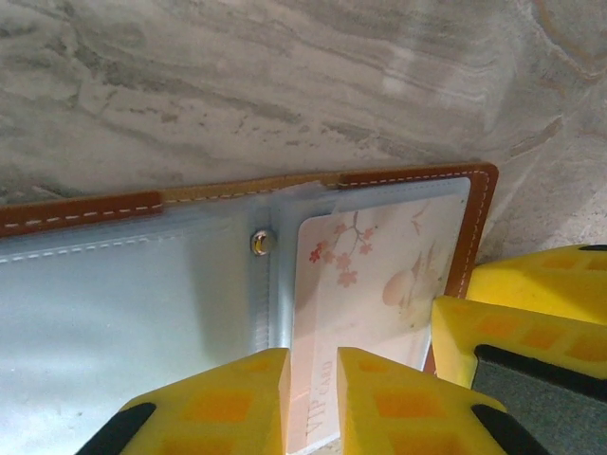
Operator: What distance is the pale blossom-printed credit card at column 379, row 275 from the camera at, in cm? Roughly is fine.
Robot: Depth: 11 cm.
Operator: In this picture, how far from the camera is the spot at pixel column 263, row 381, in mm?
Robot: I'd say 71 mm.
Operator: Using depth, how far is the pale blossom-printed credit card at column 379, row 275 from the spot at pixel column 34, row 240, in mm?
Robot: 84 mm
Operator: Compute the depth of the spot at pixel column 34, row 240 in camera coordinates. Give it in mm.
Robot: It's 71 mm away.
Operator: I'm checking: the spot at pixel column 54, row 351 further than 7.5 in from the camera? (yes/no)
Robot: No.
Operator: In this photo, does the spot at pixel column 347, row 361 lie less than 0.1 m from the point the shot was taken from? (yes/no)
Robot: Yes.
